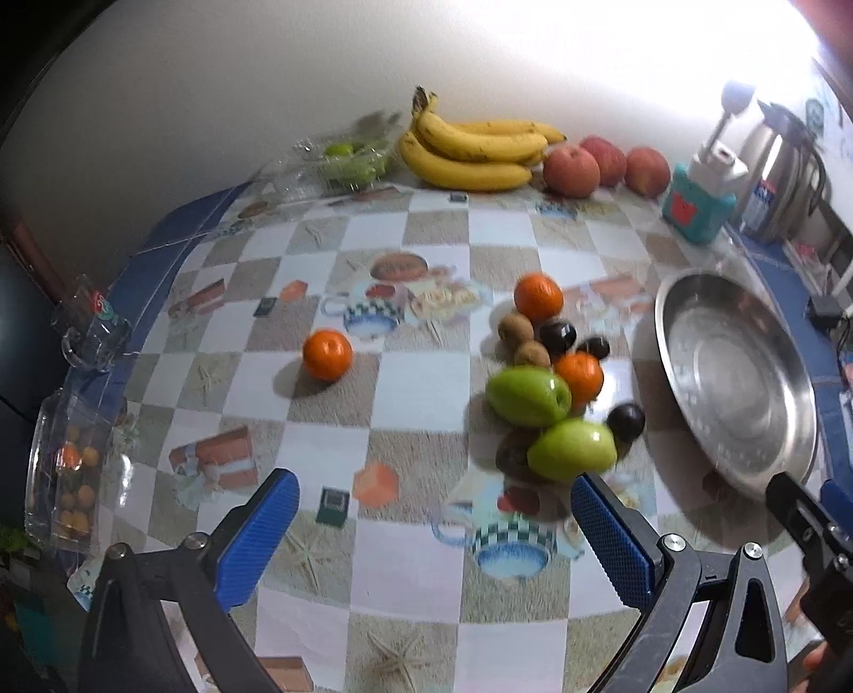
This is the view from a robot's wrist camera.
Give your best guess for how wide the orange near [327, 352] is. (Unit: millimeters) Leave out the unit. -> 37
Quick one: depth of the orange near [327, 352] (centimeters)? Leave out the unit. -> 21.9
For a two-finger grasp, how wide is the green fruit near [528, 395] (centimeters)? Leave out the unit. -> 3.7
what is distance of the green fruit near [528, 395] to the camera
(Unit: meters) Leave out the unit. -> 0.185
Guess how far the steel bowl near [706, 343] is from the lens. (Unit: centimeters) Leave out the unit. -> 23.0
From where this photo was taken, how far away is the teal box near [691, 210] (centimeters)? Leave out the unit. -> 27.4
